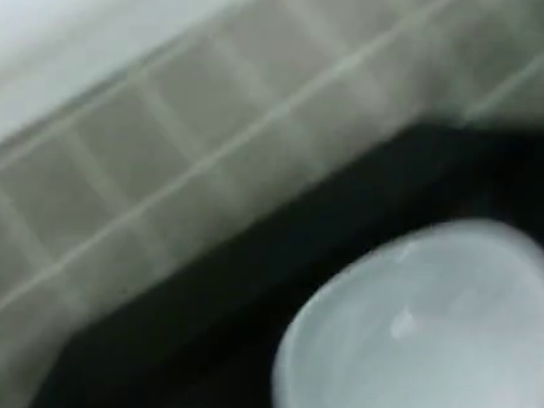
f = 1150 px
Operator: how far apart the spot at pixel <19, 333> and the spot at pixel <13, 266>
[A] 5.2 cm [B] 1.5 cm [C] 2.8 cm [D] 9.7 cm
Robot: [C]
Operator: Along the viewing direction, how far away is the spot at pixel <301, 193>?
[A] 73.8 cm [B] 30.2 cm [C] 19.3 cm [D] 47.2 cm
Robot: [D]
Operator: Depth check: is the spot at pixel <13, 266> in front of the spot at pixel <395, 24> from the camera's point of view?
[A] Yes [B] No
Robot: [A]
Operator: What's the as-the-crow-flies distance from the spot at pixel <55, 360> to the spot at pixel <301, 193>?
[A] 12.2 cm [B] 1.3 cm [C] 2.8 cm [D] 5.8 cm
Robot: [A]
